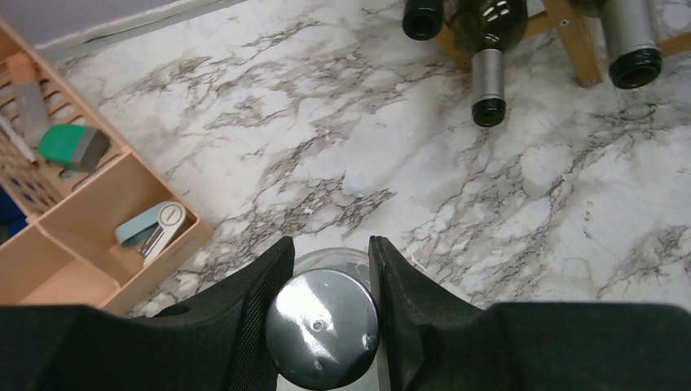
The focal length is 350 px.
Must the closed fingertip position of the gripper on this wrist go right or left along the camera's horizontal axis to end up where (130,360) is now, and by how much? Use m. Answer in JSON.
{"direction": "left", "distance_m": 0.018}

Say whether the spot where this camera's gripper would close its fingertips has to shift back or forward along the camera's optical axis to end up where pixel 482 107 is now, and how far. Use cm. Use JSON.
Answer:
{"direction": "forward", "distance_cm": 15.7}

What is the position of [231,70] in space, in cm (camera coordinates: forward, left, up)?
(42.0, 14.0, 15.5)

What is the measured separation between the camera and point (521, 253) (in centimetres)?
34.9

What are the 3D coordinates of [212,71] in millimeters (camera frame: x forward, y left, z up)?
(418, 162, 153)

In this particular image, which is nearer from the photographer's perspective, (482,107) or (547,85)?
(482,107)

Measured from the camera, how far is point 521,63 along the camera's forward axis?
1.438 feet

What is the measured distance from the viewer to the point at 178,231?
0.319m

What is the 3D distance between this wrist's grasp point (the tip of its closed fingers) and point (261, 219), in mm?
219

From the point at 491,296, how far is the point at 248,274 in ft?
0.962

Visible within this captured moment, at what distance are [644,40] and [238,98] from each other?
368 mm

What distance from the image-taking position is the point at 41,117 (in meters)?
0.368

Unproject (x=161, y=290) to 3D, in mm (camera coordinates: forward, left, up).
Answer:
(325, 173, -84)

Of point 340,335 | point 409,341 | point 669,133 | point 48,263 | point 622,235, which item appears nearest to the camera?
point 409,341

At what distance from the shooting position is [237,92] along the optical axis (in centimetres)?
40.8

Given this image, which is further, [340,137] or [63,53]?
[63,53]

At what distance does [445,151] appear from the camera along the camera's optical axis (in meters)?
0.388

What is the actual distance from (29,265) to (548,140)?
1.664 ft

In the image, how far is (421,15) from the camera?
0.254 meters

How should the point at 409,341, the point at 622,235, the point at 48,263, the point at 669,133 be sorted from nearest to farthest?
the point at 409,341 → the point at 48,263 → the point at 622,235 → the point at 669,133

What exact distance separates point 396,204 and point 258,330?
0.949ft

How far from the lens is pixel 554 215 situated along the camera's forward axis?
14.36 inches

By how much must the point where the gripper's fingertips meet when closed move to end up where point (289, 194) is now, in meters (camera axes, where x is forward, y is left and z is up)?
(0.215, 0.053, 0.025)

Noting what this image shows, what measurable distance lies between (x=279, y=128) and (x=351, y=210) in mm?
125

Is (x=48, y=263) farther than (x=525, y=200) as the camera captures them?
No

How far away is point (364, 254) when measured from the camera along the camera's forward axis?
330 mm

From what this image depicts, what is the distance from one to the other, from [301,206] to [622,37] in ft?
0.956
